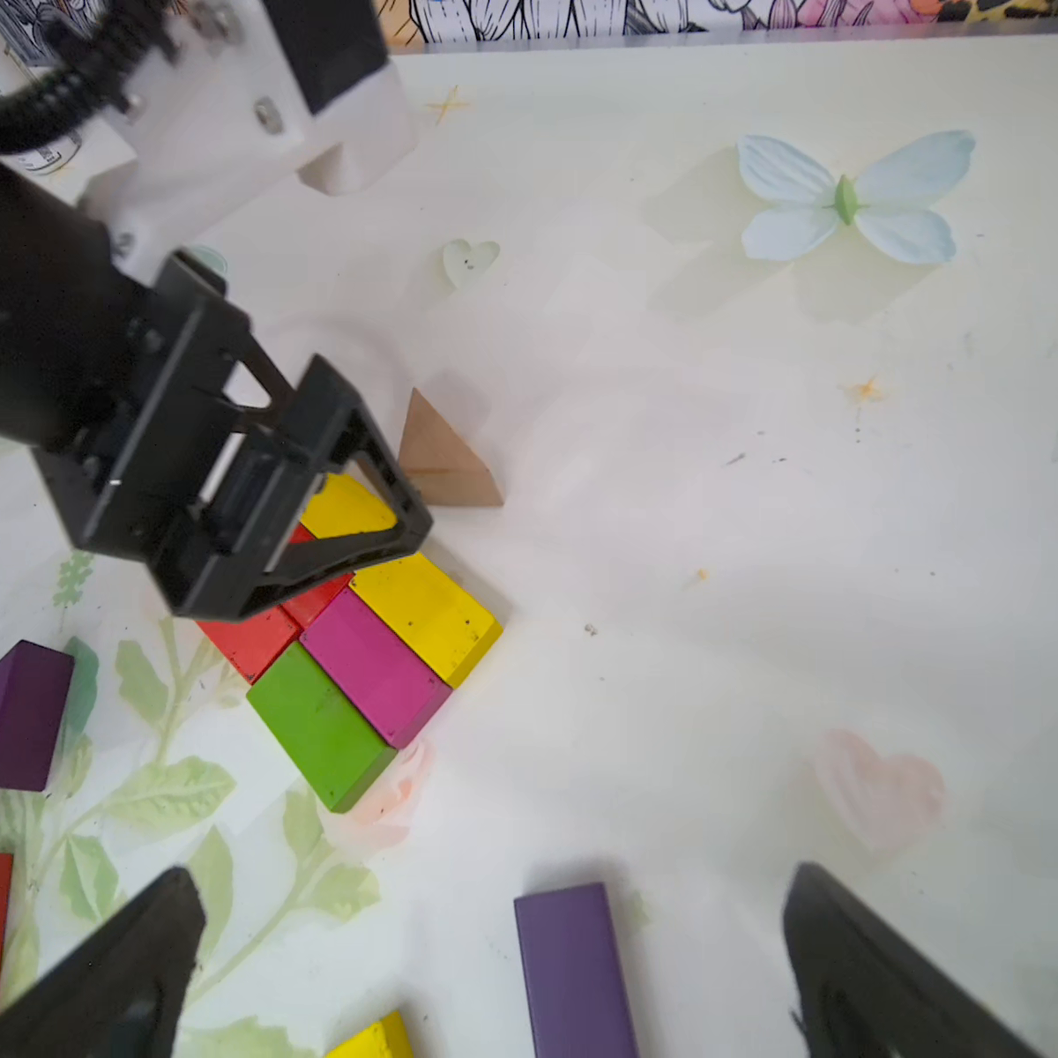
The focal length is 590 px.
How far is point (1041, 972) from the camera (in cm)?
16.8
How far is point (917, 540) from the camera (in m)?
0.220
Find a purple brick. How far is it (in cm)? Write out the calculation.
Position in the image: (575, 972)
Edges: (524, 986), (622, 968)
Size in the image = √((622 − 524)² + (986 − 968)²) = 100 px
Physical size ≈ 3.0 cm
Distance = focal length × physical size / size in the image = 590 × 3.0 / 100 = 17.7 cm
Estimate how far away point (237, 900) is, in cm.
22.7
